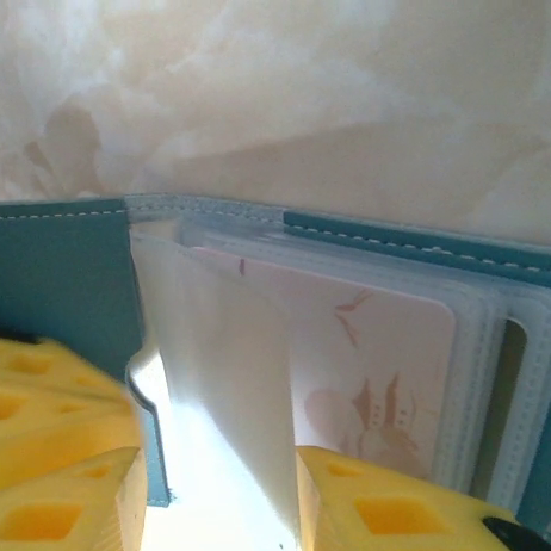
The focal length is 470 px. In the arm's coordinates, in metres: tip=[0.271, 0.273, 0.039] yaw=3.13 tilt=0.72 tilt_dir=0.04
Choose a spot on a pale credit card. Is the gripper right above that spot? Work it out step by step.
Pale credit card: pixel (371, 358)
Where the gripper would land: (264, 426)
Gap right in the image ≈ 0.020 m
Gap up in the image ≈ 0.026 m
Image right, in the arm's axes = (cos(yaw), sin(yaw)) = (cos(3.13), sin(3.13)) = (-1.000, 0.012)
Image up, in the arm's axes = (-sin(yaw), cos(yaw)) = (-0.012, -1.000)
Move = gap right · image right + gap up · image up = 0.020 · (-1.000, 0.012) + 0.026 · (-0.012, -1.000) = (-0.020, -0.026) m
New position = tip + move = (0.271, 0.273) + (-0.020, -0.026) = (0.251, 0.247) m
Length of the move = √((-0.020)² + (-0.026)²) = 0.033 m
Lined up (within 0.02 m)? 0.033 ≥ 0.02, so no
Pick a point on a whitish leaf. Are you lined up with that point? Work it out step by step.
Whitish leaf: pixel (216, 382)
Where the gripper would land: (264, 426)
Gap right in the image ≈ -0.015 m
Gap up in the image ≈ 0.005 m
Image right, in the arm's axes = (cos(yaw), sin(yaw)) = (cos(3.13), sin(3.13)) = (-1.000, 0.012)
Image up, in the arm's axes = (-sin(yaw), cos(yaw)) = (-0.012, -1.000)
Move = gap right · image right + gap up · image up = -0.015 · (-1.000, 0.012) + 0.005 · (-0.012, -1.000) = (0.015, -0.005) m
New position = tip + move = (0.271, 0.273) + (0.015, -0.005) = (0.286, 0.268) m
Length of the move = √(0.015² + (-0.005)²) = 0.016 m
Lined up (within 0.02 m)? 0.016 < 0.02, so yes
